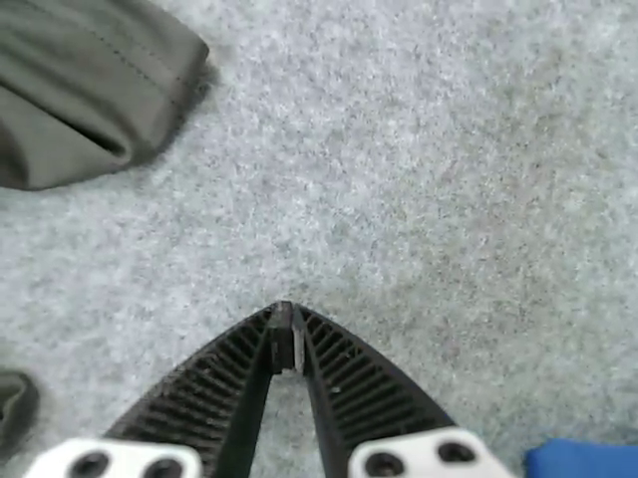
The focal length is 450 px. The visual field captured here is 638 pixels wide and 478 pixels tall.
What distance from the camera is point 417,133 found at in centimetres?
14.0

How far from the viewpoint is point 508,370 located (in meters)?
0.138

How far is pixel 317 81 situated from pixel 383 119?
0.91 inches

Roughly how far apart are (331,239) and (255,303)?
0.095ft

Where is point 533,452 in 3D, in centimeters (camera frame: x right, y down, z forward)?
(6.7, 6.5, 13.6)

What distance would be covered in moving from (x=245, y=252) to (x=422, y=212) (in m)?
0.055

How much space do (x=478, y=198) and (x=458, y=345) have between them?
0.045 meters

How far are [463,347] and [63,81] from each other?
13.6 cm

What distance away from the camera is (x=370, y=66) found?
13.9 cm

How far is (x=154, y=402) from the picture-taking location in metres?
0.088

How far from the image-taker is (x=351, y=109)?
0.138 meters

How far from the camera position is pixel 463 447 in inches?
2.95

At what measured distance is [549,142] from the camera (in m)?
0.145

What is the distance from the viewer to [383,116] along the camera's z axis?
13.9 cm

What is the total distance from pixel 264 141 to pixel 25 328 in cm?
8.4

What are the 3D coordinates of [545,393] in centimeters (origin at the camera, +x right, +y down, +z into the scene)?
(7.2, 4.9, 13.9)

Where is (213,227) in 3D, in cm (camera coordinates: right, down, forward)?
(-2.8, -0.2, 13.2)

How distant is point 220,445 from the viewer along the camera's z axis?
78mm
